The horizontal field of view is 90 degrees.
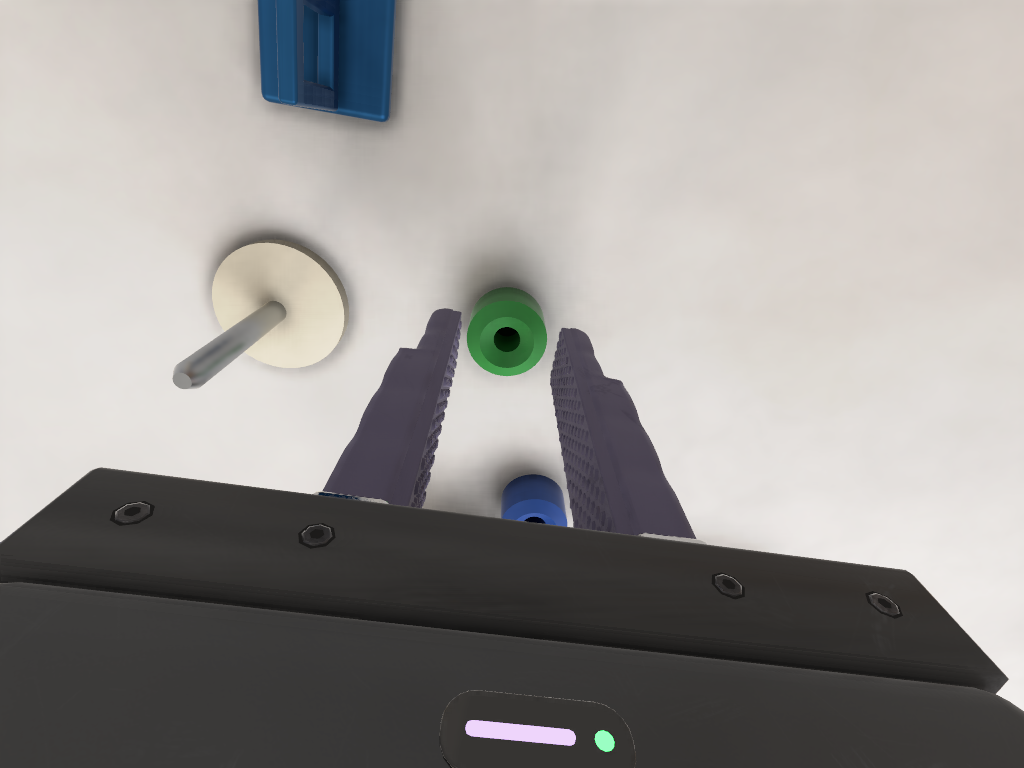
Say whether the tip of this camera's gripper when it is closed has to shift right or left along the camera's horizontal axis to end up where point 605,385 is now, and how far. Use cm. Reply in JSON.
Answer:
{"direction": "right", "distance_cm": 3.1}

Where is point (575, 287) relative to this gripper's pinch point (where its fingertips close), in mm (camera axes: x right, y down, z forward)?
(32, -31, 35)

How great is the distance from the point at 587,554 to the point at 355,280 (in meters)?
0.200

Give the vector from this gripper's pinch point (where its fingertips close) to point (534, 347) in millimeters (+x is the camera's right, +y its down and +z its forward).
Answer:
(12, -1, 20)

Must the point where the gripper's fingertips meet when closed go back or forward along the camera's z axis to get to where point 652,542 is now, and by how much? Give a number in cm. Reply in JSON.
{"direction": "back", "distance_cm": 12.8}

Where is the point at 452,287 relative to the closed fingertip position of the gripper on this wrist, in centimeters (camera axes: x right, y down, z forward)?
(-2.6, -3.0, 3.5)

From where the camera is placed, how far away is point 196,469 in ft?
0.941

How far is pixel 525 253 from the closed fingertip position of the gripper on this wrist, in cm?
5.3

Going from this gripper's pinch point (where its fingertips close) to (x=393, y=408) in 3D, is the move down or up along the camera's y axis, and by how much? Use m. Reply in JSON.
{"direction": "down", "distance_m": 0.021}

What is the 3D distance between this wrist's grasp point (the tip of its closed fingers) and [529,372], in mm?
56

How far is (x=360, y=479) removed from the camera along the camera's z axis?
0.323ft

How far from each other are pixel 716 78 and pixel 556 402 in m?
0.146

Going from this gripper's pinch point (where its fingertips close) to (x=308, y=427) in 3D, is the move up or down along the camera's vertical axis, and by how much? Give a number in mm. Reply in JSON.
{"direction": "down", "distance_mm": 38}

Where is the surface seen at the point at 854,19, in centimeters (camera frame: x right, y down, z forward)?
(13.2, -14.0, 19.8)

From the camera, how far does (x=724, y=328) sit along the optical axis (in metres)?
0.252

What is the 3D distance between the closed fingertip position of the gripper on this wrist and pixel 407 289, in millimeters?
66

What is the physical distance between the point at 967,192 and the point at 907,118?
46 mm

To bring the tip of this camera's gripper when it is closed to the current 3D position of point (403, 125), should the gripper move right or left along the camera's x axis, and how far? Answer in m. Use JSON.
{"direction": "left", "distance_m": 0.043}

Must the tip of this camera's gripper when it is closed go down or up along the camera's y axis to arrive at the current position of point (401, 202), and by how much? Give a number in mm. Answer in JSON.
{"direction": "up", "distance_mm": 65}

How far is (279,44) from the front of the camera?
0.156m
